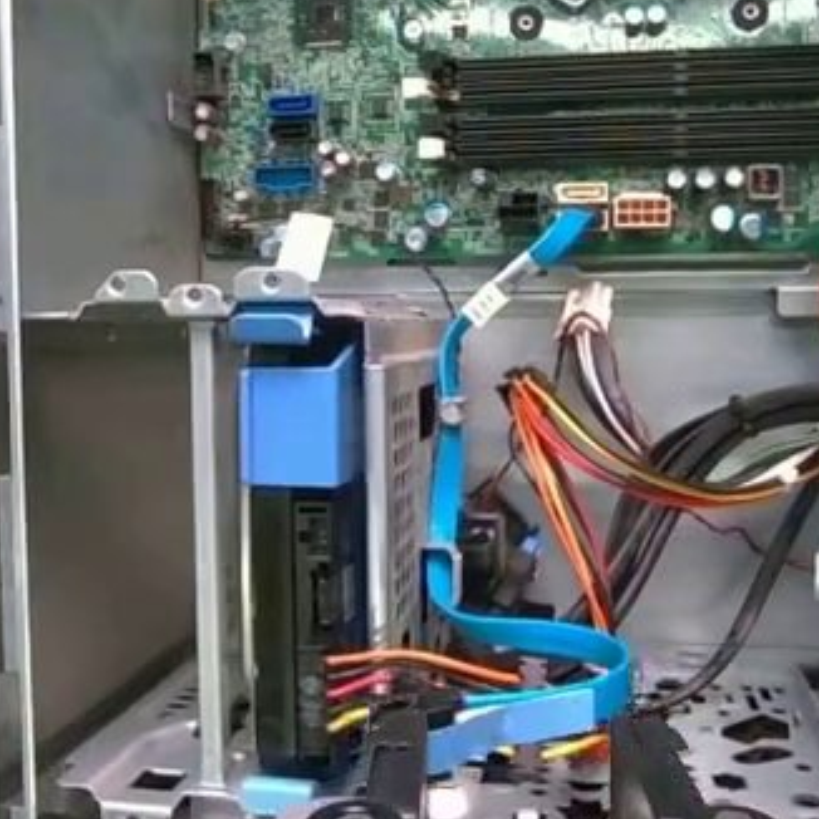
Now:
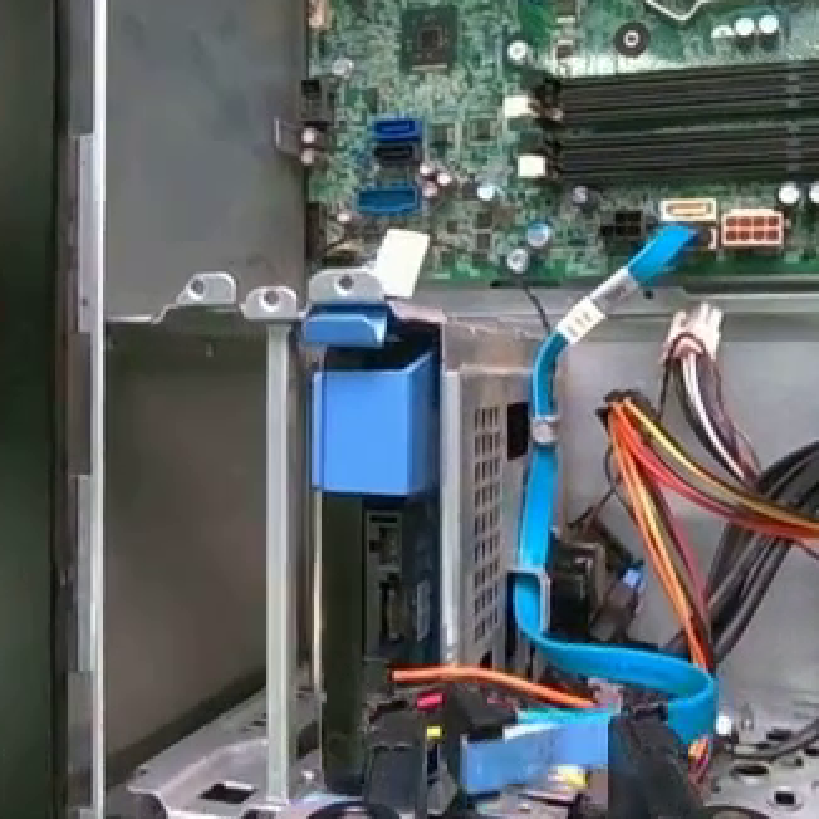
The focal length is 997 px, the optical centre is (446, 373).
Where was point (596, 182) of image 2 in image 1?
[493, 163]
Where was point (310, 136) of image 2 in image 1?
[203, 112]
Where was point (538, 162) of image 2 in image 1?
[438, 143]
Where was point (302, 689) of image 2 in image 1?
[233, 676]
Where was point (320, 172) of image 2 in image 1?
[213, 147]
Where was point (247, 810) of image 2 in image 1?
[181, 796]
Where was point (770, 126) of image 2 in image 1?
[658, 113]
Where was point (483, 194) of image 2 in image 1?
[381, 174]
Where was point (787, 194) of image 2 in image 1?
[675, 179]
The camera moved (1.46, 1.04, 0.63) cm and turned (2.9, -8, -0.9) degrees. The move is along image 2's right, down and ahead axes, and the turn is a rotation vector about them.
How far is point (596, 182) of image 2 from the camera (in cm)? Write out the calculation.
In image 1: (493, 163)
Lens distortion: small
With the camera's turn undone = (493, 163) rotated by (-2.9, 8, 0.9) degrees = (636, 214)
Parallax in x = 636 - 596 = 40 px
Pixels from centre = 636 - 446 = 190 px
Depth = (focal length * move right - pixels from centre * move ahead) / parallax = (997 * 1.46 - 190 * 0.63) / 40 = (1455.62 - 119.7) / 40 = 1335.92 / 40 = 33.4 cm
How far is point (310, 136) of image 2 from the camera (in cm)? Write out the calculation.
In image 1: (203, 112)
Lens distortion: small
With the camera's turn undone = (203, 112) rotated by (-2.9, 8, 0.9) degrees = (352, 168)
Parallax in x = 352 - 310 = 42 px
Pixels from centre = 352 - 446 = -94 px
Depth = (focal length * move right - pixels from centre * move ahead) / parallax = (997 * 1.46 - (-94) * 0.63) / 42 = (1455.62 - (-59.22)) / 42 = 1514.84 / 42 = 36.1 cm
